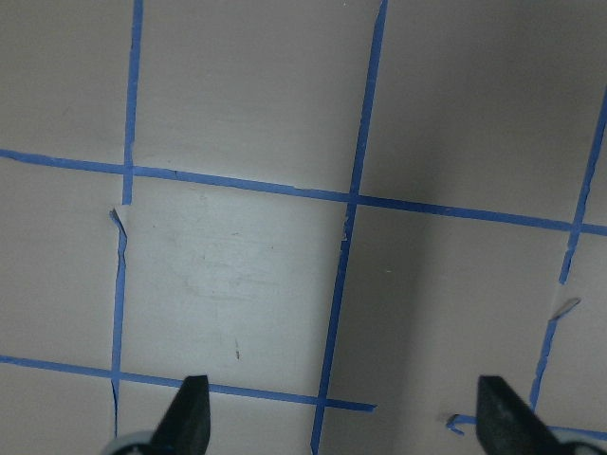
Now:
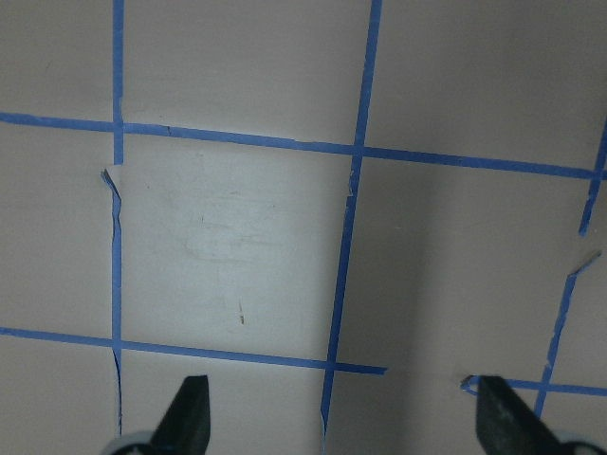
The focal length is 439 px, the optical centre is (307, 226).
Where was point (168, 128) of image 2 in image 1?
[175, 172]
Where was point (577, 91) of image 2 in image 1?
[557, 150]
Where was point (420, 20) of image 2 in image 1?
[413, 82]
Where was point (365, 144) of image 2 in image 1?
[360, 193]
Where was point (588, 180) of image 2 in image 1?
[568, 232]
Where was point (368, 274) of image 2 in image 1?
[360, 314]
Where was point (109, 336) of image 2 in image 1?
[108, 368]
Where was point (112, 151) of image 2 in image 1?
[121, 191]
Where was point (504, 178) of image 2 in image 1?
[489, 228]
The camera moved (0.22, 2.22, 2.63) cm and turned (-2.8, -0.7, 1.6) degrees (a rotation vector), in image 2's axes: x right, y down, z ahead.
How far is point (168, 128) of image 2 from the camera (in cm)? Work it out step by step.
Same point in image 1: (175, 172)
Lens distortion: small
Corrected for the turn = (175, 172) rotated by (2.8, 0.7, -1.6) degrees = (178, 154)
Shift in y = 154 - 128 = 26 px
Pixels from centre = 154 - 226 = -72 px
Depth = (focal length × move down - pixels from centre × move ahead) / shift = (439 × 2.22 - (-72) × 2.63) / 26 = (974.58 - (-189.36)) / 26 = 1163.94 / 26 = 44.8 cm
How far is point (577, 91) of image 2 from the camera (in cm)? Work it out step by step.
Same point in image 1: (557, 150)
Lens distortion: small
Corrected for the turn = (557, 150) rotated by (2.8, 0.7, -1.6) degrees = (564, 120)
Shift in y = 120 - 91 = 29 px
Pixels from centre = 120 - 226 = -106 px
Depth = (focal length × move down - pixels from centre × move ahead) / shift = (439 × 2.22 - (-106) × 2.63) / 29 = (974.58 - (-278.78)) / 29 = 1253.36 / 29 = 43.2 cm
